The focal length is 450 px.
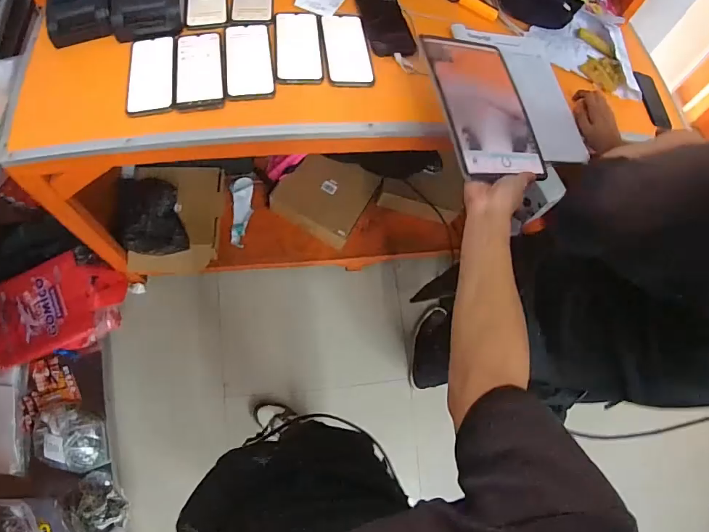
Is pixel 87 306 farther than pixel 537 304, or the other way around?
pixel 87 306

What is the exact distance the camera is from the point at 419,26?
0.74 meters

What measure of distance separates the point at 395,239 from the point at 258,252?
0.45 m

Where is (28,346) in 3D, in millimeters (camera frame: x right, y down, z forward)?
(-910, 246, 1002)

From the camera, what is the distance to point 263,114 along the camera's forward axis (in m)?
0.66

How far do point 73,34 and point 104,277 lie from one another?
71.8 cm

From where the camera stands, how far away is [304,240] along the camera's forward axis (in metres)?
1.33

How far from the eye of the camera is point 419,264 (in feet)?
5.25

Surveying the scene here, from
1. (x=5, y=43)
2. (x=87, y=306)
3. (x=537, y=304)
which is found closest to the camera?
(x=537, y=304)

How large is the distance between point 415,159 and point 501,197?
77.0cm

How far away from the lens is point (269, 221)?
1300 millimetres

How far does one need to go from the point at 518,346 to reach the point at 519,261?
0.14m

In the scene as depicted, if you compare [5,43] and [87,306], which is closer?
[5,43]

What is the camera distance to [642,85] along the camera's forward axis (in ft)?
2.72

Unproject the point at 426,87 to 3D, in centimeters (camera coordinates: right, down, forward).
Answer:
(13.1, -30.2, 72.1)

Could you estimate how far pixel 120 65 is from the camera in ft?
2.01

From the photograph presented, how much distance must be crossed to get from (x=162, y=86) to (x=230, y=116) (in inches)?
5.00

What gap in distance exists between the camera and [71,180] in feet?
2.17

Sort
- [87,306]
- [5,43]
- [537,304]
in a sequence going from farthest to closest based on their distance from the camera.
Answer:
[87,306] > [5,43] > [537,304]

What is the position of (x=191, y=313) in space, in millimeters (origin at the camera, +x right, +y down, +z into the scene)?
(-499, 150, 1305)

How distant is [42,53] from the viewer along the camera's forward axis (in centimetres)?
58.2

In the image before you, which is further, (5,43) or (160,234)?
(160,234)

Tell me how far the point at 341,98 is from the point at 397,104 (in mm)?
95
